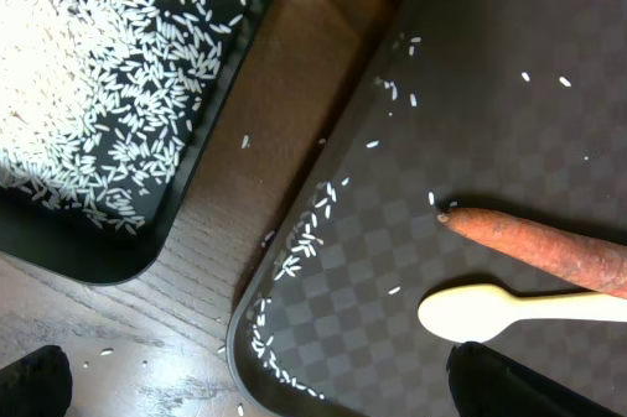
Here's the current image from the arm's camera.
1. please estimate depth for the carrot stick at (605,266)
8.2 inches.
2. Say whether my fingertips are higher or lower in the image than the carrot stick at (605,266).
Lower.
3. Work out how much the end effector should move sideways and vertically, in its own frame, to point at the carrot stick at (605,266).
7.2 inches to the right / 1.6 inches down.
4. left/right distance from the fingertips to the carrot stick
7.2 inches to the right.
